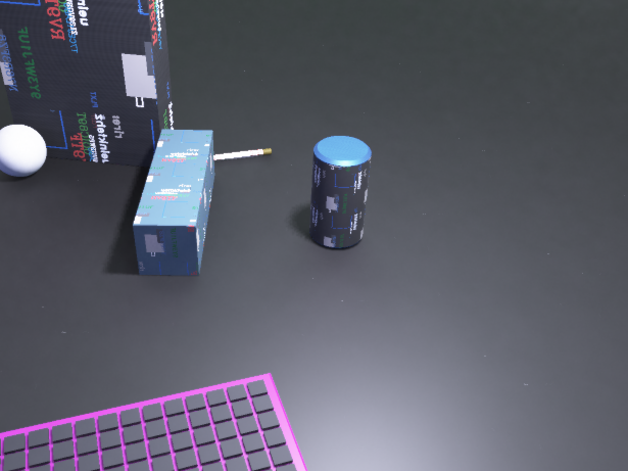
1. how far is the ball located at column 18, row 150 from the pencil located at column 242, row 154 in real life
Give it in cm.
29.6 centimeters
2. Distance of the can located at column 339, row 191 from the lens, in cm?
78.3 centimeters
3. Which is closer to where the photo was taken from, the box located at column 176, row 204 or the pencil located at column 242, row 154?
the box
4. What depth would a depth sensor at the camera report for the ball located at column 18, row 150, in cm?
88.9 centimeters
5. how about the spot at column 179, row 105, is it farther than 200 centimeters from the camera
no
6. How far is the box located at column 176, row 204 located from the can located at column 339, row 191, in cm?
18.4 centimeters
